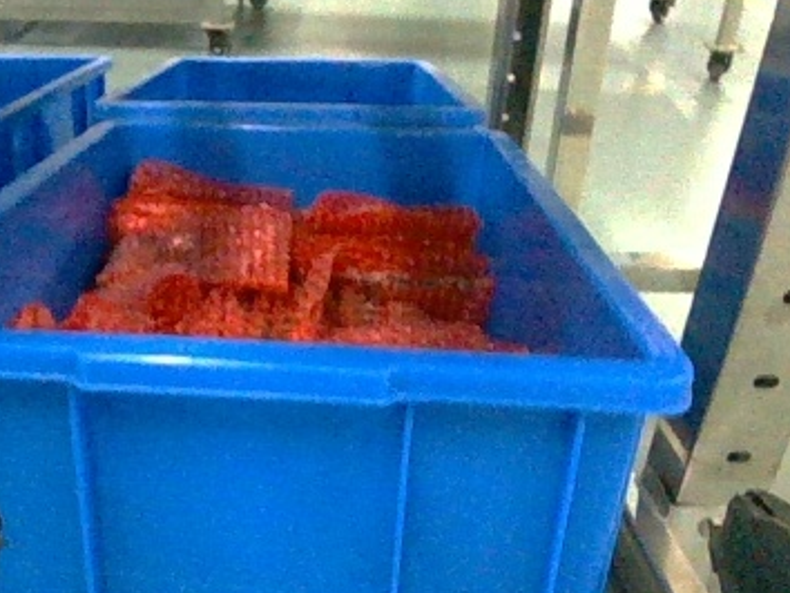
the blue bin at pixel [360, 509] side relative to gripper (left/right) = right
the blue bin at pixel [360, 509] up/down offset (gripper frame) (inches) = down by 7.3
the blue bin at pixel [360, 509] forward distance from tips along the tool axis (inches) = 8.2
